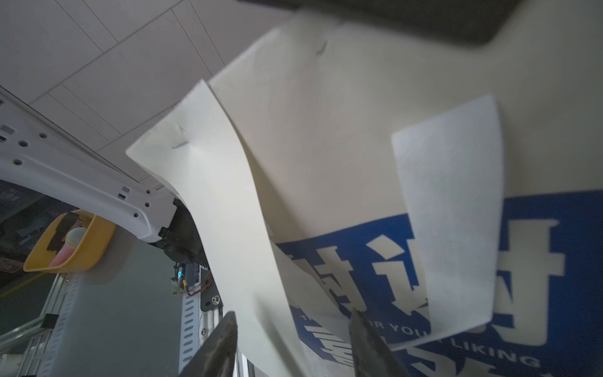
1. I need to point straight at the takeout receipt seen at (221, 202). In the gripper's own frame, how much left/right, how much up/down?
left 1.4 inches, up 1.7 inches
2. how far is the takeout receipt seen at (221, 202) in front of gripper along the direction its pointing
~1.0 inches
